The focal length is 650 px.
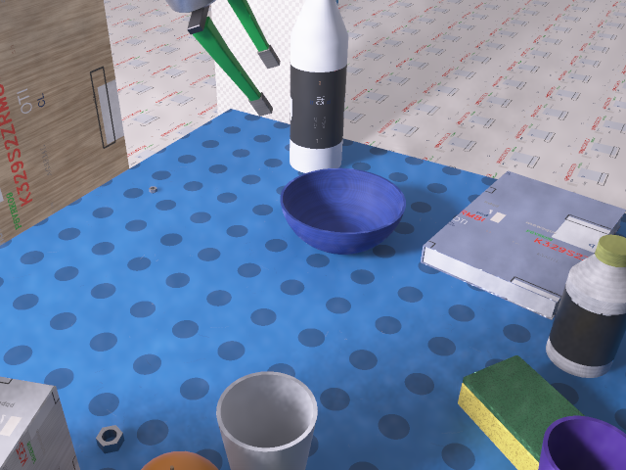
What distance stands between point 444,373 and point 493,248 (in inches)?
7.41

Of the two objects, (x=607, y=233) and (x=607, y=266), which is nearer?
(x=607, y=266)

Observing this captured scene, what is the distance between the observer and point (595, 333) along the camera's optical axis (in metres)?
0.59

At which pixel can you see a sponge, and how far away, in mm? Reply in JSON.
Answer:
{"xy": [514, 408], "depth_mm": 541}

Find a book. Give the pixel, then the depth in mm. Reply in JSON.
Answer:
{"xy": [521, 241], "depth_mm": 755}

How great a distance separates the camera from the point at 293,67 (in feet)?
2.80

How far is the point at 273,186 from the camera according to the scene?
893mm

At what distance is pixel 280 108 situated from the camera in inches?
85.58

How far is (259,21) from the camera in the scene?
2.05 meters

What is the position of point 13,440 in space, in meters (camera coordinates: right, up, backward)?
(-0.158, -0.108, -0.334)

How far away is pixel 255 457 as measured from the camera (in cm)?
43.5

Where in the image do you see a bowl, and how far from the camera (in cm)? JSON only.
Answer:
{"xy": [342, 209], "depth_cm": 82.7}

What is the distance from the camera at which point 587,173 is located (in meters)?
2.24

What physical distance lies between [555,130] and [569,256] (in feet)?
6.33

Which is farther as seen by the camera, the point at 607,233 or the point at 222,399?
the point at 607,233

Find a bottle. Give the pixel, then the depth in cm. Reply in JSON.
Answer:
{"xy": [595, 309], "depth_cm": 57.6}

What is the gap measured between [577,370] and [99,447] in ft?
1.43

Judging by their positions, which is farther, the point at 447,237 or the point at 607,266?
the point at 447,237

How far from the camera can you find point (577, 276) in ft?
1.92

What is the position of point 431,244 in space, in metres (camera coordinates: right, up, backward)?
(0.135, -0.010, -0.746)

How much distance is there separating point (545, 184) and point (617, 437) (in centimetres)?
46.5
